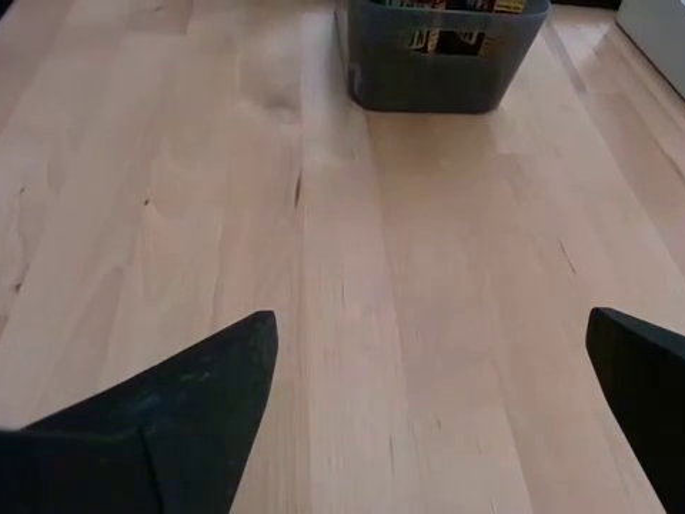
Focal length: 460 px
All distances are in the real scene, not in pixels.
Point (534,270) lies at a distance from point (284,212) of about 15 centimetres.
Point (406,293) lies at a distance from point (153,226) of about 15 centimetres.
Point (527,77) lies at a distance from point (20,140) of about 38 centimetres.
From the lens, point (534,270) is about 27 centimetres away.
